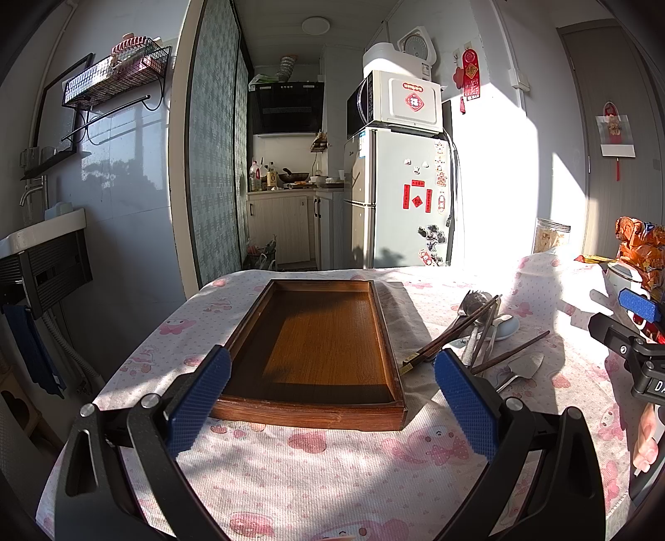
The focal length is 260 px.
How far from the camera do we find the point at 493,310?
331mm

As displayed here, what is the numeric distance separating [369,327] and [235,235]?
5.195 feet

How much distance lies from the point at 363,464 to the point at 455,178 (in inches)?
43.55

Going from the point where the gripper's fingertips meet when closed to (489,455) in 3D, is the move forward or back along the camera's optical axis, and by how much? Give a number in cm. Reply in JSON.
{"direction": "back", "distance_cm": 7.9}

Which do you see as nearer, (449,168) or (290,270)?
(449,168)

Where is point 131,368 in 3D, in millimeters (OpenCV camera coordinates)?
(-243, 113, 227)

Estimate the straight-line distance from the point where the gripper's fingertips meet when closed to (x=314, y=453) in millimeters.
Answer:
105

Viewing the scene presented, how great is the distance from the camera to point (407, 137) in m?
0.865

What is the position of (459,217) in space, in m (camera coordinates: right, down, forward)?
(0.571, -0.256, 1.005)

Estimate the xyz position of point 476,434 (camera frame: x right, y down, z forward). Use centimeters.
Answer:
(4.9, 5.3, 6.2)

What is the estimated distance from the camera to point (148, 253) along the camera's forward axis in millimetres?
634

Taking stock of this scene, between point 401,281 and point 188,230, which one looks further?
point 188,230

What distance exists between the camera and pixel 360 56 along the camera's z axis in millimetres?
1805

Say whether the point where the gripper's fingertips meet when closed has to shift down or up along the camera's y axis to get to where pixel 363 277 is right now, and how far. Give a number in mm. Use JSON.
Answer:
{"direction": "up", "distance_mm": 30}

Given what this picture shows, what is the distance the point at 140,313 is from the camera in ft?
2.264

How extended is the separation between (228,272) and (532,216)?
61.08 inches

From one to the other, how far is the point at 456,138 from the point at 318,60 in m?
2.080

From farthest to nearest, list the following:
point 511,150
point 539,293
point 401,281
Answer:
point 511,150 > point 401,281 > point 539,293

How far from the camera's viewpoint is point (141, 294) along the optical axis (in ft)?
2.198

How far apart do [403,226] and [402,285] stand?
0.582 m

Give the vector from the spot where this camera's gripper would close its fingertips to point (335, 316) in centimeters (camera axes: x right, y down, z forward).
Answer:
(0.7, 2.2, 21.4)

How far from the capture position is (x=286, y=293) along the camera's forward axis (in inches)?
16.52

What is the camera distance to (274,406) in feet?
0.571

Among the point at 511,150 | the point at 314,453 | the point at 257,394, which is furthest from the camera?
the point at 511,150

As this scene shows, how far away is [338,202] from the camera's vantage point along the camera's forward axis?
1.342 metres

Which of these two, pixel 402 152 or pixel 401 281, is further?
pixel 402 152

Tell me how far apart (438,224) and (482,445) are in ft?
3.514
